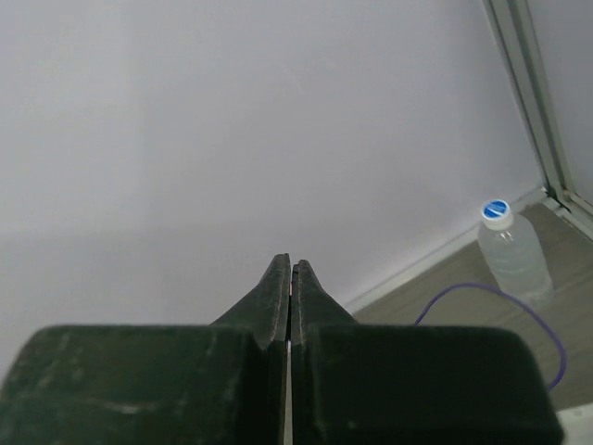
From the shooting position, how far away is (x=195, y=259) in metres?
0.608

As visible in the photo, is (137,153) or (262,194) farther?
(262,194)

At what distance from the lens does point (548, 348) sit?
0.477 meters

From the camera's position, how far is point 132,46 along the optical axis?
0.410 meters

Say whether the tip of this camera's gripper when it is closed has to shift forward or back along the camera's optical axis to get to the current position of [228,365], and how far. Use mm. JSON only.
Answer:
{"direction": "back", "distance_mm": 115}

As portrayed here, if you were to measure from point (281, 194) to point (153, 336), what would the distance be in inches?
20.75

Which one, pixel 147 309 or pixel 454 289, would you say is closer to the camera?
pixel 454 289

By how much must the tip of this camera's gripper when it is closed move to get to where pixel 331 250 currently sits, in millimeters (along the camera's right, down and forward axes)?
(62, 33, 496)

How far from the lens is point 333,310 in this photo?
3.55 inches

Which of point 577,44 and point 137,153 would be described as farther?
point 137,153

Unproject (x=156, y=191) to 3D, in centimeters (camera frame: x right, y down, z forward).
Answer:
(-20.5, -4.4, 52.2)

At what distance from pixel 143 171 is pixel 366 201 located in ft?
1.119

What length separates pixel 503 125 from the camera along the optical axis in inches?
21.62

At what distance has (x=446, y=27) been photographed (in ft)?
1.480

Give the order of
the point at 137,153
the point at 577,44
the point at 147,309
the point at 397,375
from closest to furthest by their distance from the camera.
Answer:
the point at 397,375
the point at 577,44
the point at 137,153
the point at 147,309

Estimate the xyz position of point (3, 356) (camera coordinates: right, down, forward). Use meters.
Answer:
(-0.557, 0.254, 0.679)

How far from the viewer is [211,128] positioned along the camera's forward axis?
0.479 m

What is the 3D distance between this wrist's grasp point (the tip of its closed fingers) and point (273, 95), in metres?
0.366

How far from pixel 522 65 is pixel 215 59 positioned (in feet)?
1.291

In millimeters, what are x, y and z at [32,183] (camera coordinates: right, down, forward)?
(-359, -53, 486)

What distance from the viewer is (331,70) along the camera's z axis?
0.460m

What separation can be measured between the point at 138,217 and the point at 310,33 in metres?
0.353

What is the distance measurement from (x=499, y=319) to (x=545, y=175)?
26.4cm

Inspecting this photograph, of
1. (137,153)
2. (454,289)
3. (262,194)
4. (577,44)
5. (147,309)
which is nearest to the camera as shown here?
(577,44)

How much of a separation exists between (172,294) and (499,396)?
67.5cm

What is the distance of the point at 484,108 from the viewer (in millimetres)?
526

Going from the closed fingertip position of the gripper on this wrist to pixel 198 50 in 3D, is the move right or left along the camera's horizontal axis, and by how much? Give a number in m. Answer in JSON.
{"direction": "left", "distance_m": 0.114}
